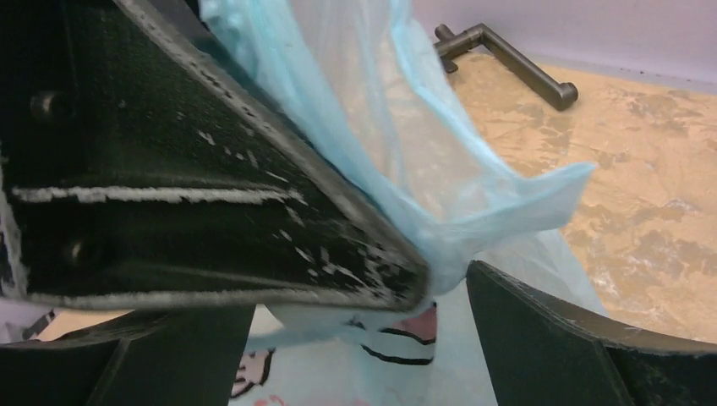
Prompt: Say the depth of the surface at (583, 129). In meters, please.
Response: 0.396

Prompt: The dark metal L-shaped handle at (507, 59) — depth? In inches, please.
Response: 18.7

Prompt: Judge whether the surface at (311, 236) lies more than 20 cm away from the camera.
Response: No.

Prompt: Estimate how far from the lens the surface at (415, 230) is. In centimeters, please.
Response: 8.2

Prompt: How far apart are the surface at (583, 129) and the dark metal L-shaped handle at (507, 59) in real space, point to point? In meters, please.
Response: 0.143

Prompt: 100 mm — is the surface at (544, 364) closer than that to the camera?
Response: Yes.

